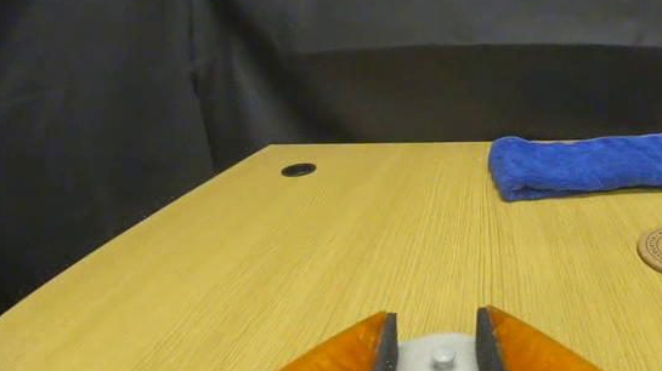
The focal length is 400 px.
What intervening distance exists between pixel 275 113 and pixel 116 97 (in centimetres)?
34.5

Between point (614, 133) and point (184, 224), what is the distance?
63.4cm

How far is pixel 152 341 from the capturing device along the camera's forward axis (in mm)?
240

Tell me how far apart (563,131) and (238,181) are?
514 mm

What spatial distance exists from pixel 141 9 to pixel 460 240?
0.789 meters

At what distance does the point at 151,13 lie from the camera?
2.268ft

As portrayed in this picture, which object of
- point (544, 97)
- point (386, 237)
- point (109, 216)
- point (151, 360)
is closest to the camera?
point (151, 360)

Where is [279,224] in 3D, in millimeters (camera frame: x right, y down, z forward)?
(-56, 48, 414)

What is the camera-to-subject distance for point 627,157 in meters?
0.368

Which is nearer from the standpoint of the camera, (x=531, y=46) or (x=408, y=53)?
(x=531, y=46)

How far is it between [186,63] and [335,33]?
35.6cm

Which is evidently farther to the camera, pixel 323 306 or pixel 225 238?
pixel 225 238

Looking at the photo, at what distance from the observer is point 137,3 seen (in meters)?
0.664

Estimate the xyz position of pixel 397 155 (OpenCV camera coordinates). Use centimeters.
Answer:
(10.4, -5.3, 59.9)

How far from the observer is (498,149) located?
0.474 meters

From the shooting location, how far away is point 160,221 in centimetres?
45.6

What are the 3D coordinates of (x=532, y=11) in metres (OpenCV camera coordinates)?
(0.291, -0.302, 0.472)

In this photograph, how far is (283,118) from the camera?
2.528 feet

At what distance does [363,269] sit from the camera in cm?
30.8

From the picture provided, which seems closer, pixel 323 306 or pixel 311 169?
pixel 323 306

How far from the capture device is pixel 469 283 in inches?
10.36

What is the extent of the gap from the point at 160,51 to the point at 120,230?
1.392 ft

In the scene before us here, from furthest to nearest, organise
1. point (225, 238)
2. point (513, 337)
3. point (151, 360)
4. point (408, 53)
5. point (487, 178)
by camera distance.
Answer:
1. point (408, 53)
2. point (487, 178)
3. point (225, 238)
4. point (151, 360)
5. point (513, 337)
